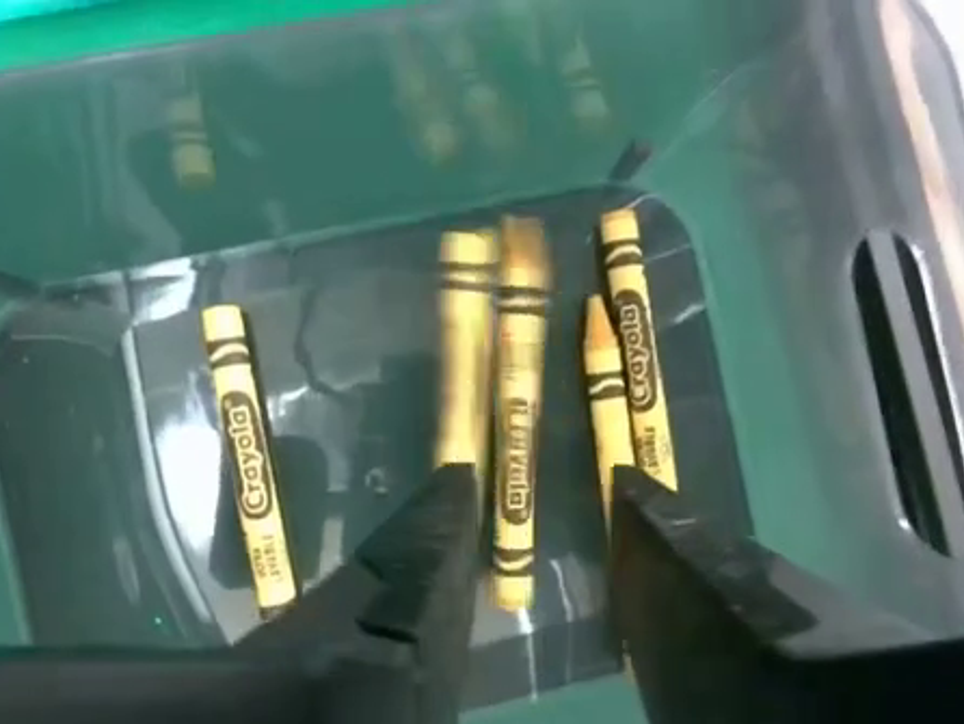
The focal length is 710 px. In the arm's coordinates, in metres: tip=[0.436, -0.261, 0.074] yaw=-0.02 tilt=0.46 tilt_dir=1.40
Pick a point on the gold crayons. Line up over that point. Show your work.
Gold crayons: pixel (504, 411)
Going straight down, the gripper lands at: (521, 488)
Error right in the image ≈ -0.004 m
Error up in the image ≈ 0.017 m
Image right, in the arm's axes = (cos(yaw), sin(yaw)) = (cos(-0.02), sin(-0.02)) = (1.000, -0.020)
Image up, in the arm's axes = (-sin(yaw), cos(yaw)) = (0.020, 1.000)
Move = error right × image right + error up × image up = -0.004 × (1.000, -0.020) + 0.017 × (0.020, 1.000) = (-0.004, 0.017) m
Goal = tip + move = (0.436, -0.261) + (-0.004, 0.017) = (0.432, -0.244) m
Distance to move = √((-0.004)² + 0.017²) = 0.017 m
Lined up before the move (within 0.02 m)? 0.017 < 0.02, so yes
